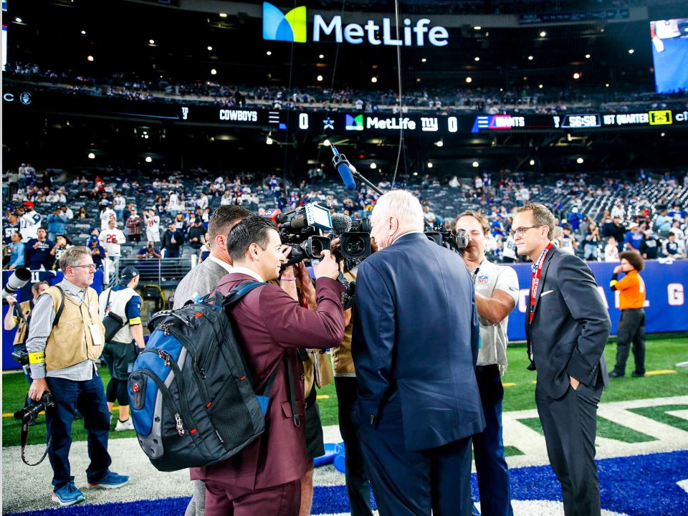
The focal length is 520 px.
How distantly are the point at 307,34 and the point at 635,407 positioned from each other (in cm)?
2144

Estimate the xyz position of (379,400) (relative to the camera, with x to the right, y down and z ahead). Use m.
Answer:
(0.14, 0.55, 2.00)

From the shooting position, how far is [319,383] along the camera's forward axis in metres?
3.06

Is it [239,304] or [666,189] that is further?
[666,189]

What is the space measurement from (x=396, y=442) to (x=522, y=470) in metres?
2.24

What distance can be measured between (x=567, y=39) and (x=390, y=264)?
26.9m

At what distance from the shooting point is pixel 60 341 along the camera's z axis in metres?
3.80

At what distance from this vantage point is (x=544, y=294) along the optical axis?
2.69 m

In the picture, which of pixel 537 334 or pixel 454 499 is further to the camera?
pixel 537 334

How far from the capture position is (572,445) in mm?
2492

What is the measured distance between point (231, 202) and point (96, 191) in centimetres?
451

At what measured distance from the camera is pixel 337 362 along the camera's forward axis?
291 cm

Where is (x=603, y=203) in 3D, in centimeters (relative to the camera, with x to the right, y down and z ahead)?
(1134, -240, 2159)

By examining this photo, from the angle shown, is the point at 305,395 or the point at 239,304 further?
the point at 305,395

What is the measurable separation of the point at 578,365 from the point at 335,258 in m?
1.32

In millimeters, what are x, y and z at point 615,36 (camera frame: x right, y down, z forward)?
(13172, -10783, 23970)

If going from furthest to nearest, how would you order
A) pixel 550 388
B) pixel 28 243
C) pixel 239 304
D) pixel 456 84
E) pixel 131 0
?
pixel 456 84 → pixel 131 0 → pixel 28 243 → pixel 550 388 → pixel 239 304

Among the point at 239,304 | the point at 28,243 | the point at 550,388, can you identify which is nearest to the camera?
the point at 239,304

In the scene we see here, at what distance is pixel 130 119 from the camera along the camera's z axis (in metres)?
19.8

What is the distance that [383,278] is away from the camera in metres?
2.02

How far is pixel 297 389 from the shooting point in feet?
6.95

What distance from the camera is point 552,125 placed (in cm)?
2129

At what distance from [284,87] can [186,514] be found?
26705 mm
